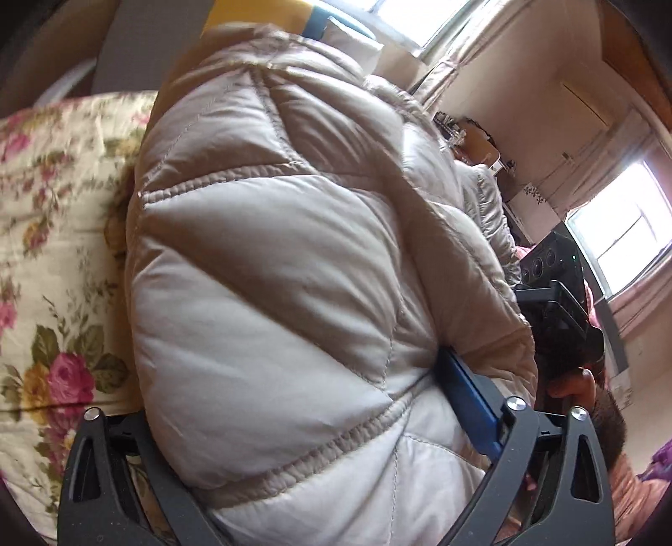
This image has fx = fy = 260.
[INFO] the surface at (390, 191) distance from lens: 0.09m
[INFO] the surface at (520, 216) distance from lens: 2.35m
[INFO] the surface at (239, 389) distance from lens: 0.05m
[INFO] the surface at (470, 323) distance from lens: 0.09m
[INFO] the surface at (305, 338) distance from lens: 0.06m
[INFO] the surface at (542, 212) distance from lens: 2.13m
